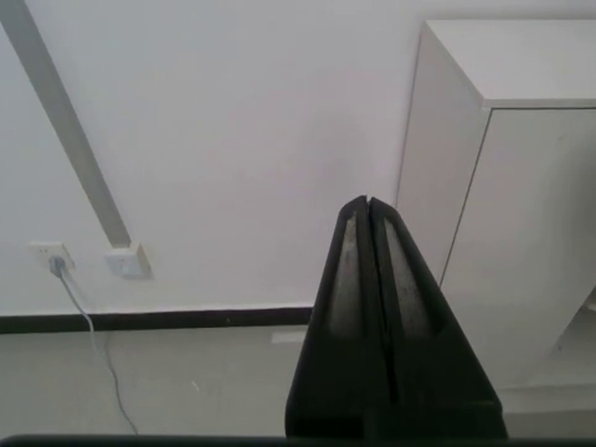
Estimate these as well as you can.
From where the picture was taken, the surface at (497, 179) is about 416 mm away.
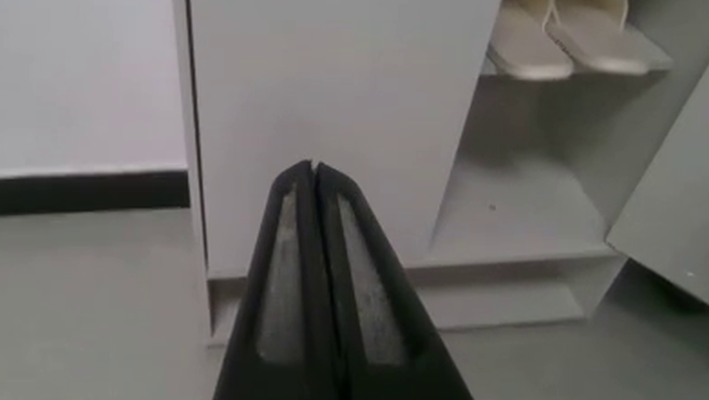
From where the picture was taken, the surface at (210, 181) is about 517 mm away.
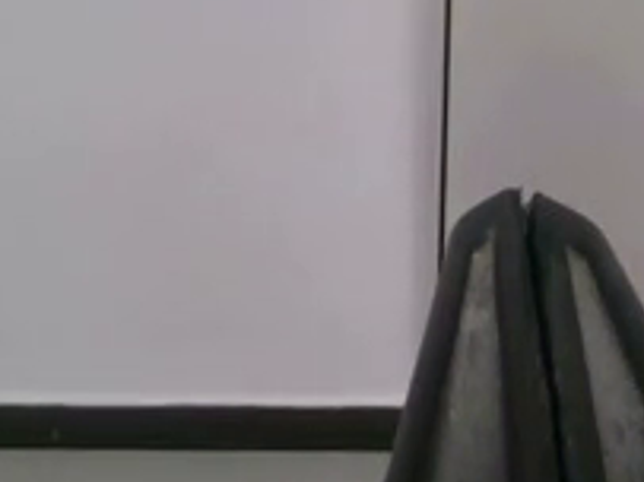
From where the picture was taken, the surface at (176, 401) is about 1114 mm away.
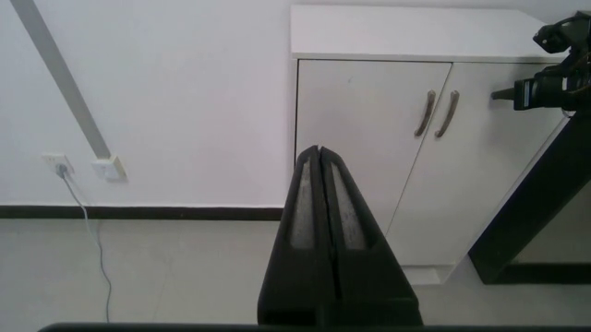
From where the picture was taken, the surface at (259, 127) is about 867 mm away.
